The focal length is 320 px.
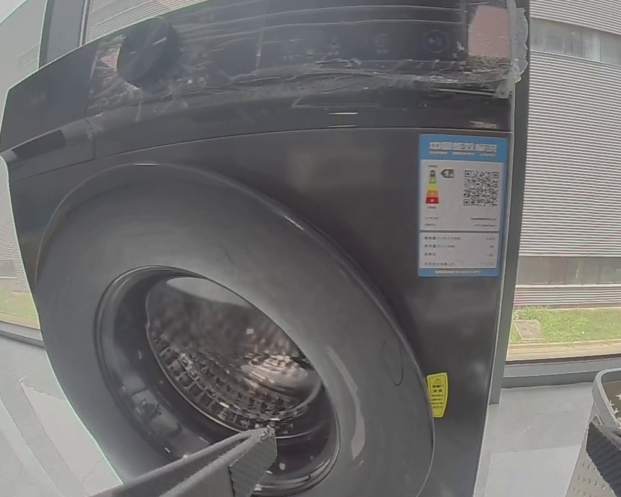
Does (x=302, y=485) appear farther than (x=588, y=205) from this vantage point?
No

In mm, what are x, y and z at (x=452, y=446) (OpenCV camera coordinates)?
(135, 208, 278)

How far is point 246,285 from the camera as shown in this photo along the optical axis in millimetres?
260

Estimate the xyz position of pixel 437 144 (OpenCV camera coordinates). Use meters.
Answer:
(0.086, -0.076, 0.213)

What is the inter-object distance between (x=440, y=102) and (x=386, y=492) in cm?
36.0

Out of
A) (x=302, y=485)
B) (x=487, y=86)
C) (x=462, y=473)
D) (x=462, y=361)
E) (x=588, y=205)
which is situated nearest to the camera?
(x=487, y=86)

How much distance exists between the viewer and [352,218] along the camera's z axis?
0.805 feet

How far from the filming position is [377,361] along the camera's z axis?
229mm

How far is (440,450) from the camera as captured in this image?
283 millimetres

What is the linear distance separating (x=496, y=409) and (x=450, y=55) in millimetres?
940

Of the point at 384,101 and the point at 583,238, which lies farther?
the point at 583,238

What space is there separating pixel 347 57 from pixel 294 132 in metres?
0.065

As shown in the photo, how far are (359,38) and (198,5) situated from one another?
0.490 feet

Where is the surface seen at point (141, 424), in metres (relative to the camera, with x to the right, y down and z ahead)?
(-0.242, 0.226, 0.405)

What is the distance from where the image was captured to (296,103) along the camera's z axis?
0.232 m

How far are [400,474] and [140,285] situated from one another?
12.87 inches

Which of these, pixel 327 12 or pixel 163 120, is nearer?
pixel 327 12

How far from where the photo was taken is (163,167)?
0.245m

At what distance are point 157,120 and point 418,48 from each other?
213 mm

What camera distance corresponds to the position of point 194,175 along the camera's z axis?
0.236m

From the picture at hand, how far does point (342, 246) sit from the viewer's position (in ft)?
0.833

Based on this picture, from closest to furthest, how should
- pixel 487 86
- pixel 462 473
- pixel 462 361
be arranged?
pixel 487 86
pixel 462 361
pixel 462 473

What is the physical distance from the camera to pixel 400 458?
25.0 centimetres
